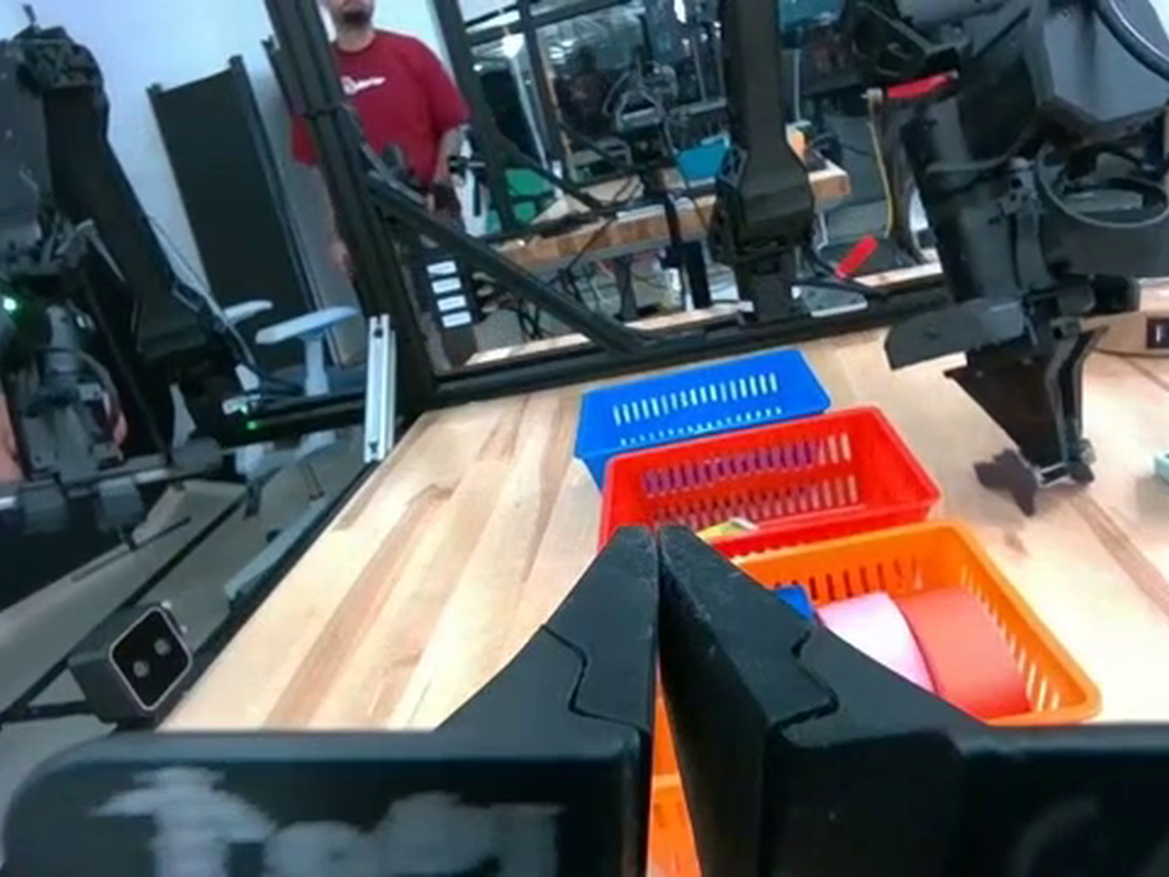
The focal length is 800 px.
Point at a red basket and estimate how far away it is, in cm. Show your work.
Location: (821, 476)
Edges: (605, 520), (914, 459)
Apparent span = √((914 − 605)² + (520 − 459)²) = 315 px
True span ≈ 15.6 cm
Depth = focal length × true span / apparent span = 800 × 15.6 / 315 = 39.6 cm
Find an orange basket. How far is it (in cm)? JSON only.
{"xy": [929, 556], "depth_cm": 31.9}
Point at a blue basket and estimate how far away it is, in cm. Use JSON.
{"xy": [751, 390], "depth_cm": 52.6}
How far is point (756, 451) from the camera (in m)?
0.436
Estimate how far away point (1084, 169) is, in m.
0.359
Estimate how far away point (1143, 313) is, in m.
0.530
